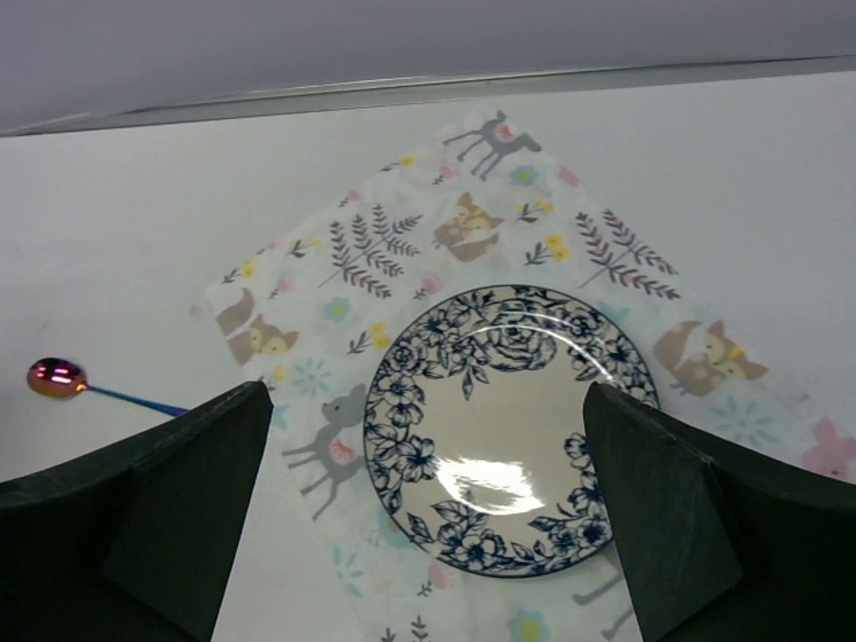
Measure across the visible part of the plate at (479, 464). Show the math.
Actual span ≈ 21.3 cm
Edge pixels: (454, 566), (551, 290)
Span in the image = sqrt((551 - 454)^2 + (566 - 290)^2) = 293 px
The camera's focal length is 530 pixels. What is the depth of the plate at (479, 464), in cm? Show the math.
Depth = focal length * actual span / span in the image = 530 * 21.3 / 293 = 38.5 cm
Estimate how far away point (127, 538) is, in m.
0.081
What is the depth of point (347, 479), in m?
0.414
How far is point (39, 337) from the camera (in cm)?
56.4
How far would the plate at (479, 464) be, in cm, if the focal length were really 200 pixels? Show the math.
Depth = focal length * actual span / span in the image = 200 * 21.3 / 293 = 14.5 cm
